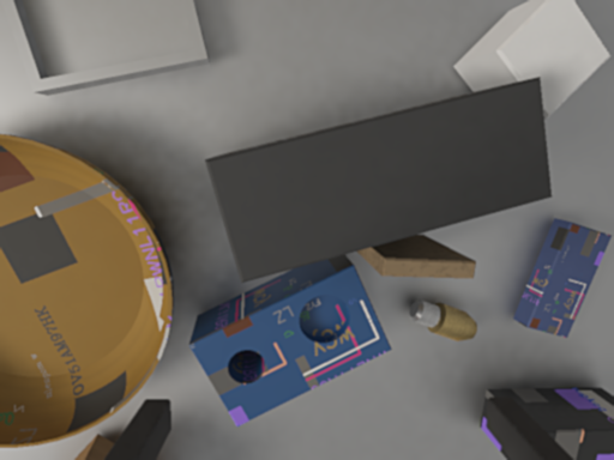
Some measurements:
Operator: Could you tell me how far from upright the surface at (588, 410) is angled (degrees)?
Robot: 0
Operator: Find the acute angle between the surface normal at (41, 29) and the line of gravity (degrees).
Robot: 0
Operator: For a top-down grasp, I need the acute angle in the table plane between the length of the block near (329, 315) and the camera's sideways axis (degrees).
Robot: 25
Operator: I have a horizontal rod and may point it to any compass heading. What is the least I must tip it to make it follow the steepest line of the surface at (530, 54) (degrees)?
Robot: 0
